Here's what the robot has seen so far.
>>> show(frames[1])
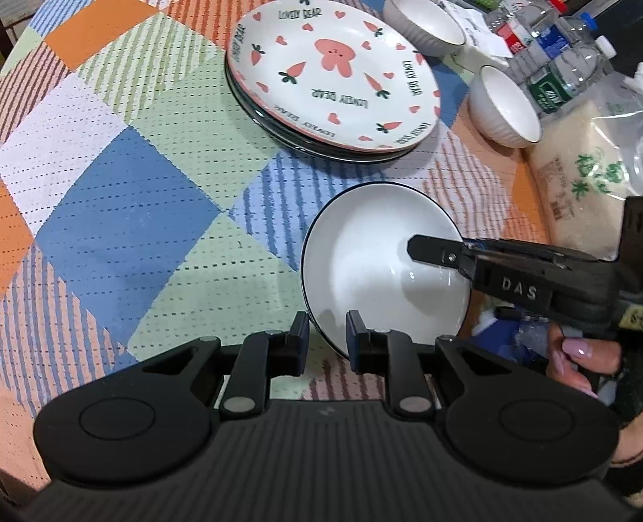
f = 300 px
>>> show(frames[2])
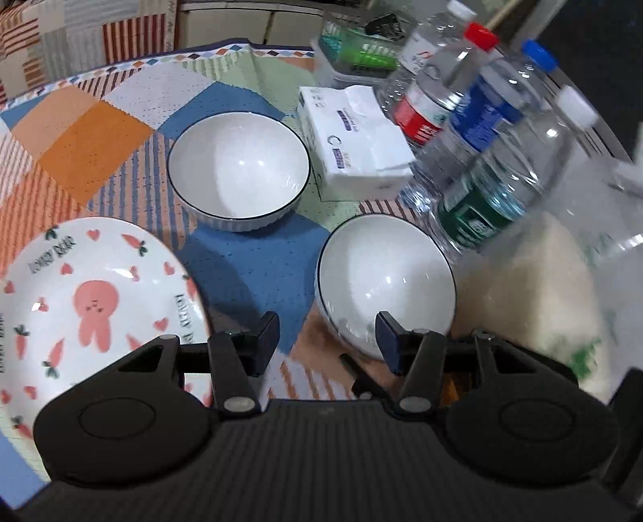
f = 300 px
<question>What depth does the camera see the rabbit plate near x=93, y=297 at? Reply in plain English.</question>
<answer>Seen from the camera, the rabbit plate near x=93, y=297 lies at a depth of 0.178 m.</answer>
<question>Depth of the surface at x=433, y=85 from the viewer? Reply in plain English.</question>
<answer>The surface at x=433, y=85 appears at a camera distance of 0.254 m.</answer>
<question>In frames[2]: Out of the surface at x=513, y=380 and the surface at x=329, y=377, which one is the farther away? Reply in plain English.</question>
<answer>Depth comparison of the surface at x=513, y=380 and the surface at x=329, y=377: the farther is the surface at x=329, y=377.</answer>
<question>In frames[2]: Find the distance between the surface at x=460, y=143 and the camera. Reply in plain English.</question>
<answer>From the lens, the surface at x=460, y=143 is about 0.236 m away.</answer>
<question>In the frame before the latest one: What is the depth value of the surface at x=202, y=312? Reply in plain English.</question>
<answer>The estimated depth of the surface at x=202, y=312 from the camera is 0.193 m.</answer>
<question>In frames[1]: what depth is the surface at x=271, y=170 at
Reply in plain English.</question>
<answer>The scene depth at the surface at x=271, y=170 is 0.233 m.</answer>
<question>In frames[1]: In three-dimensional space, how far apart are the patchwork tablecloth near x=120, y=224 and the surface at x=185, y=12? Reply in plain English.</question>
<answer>The segment joining the patchwork tablecloth near x=120, y=224 and the surface at x=185, y=12 has a length of 0.262 m.</answer>
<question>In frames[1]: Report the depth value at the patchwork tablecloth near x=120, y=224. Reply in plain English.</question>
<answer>The patchwork tablecloth near x=120, y=224 sits 0.184 m from the camera.</answer>
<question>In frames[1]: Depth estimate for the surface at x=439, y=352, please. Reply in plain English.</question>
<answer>The distance from the camera to the surface at x=439, y=352 comes out to 0.089 m.</answer>
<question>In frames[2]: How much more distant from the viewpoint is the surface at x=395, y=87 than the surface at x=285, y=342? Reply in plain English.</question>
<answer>From the viewpoint, the surface at x=395, y=87 is farther than the surface at x=285, y=342 by approximately 0.090 m.</answer>
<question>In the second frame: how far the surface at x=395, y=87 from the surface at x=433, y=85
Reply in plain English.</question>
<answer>The surface at x=433, y=85 lies at a distance from the surface at x=395, y=87 of about 0.083 m.</answer>
